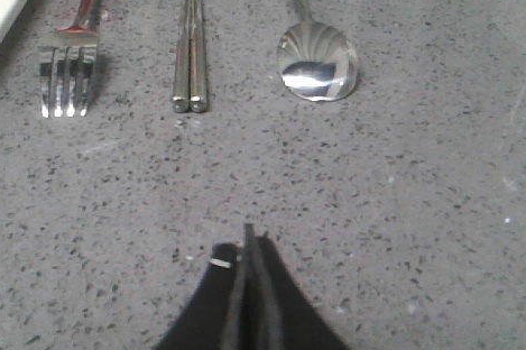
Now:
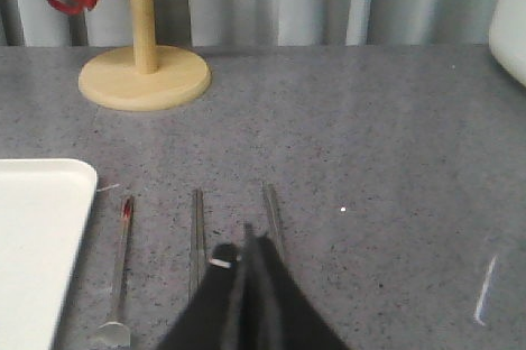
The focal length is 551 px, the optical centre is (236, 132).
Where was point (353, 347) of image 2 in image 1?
[395, 70]
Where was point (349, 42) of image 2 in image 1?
out of view
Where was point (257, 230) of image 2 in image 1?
out of view
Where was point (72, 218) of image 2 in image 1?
out of view
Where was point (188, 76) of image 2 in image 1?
out of view
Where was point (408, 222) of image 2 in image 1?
out of view
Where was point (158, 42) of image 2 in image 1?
out of view
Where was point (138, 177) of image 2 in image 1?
out of view
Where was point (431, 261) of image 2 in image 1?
[491, 6]
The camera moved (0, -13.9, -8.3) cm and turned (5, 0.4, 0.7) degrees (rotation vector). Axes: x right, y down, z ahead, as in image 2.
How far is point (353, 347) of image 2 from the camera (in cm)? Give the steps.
In image 1: (395, 70)
Lens distortion: small
Corrected for the turn = (395, 70) rotated by (-5, -0.4, -0.7) degrees = (389, 117)
Shift in y = 117 - 347 = -230 px
Pixels from centre = 117 - 132 = -15 px
Depth = (focal length * move down - pixels from centre * move ahead) / shift = (551 * (-13.9) - (-15) * (-8.3)) / (-230) = (-7658.9 - 124.5) / (-230) = -7783.4 / (-230) = 33.8 cm
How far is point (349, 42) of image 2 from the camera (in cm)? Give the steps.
In image 1: out of view, so can't triangulate
Depth by eye ~ 73.9 cm
